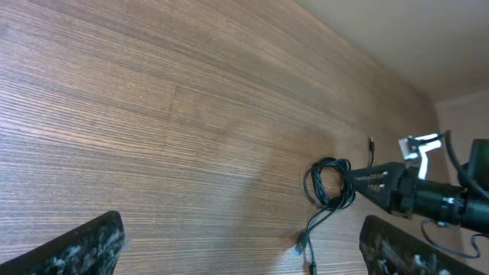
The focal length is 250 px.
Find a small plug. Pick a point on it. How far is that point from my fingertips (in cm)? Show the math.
Where the fingertips would meet: pixel (242, 225), depth ~ 9.5 cm
Small plug: pixel (302, 239), depth ~ 38.2 cm
Ahead = object depth - fingertip depth = 38.2 - 9.5 = 28.7 cm
Right of the fingertips ~ 9.1 cm
Down from the fingertips ~ 12.3 cm
Total distance = sqrt(ahead**2 + right**2 + down**2) = sqrt(28.7**2 + 9.1**2 + 12.3**2) = 32.5 cm
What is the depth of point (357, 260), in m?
0.45
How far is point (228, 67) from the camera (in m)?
0.37
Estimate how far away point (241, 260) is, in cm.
31.4
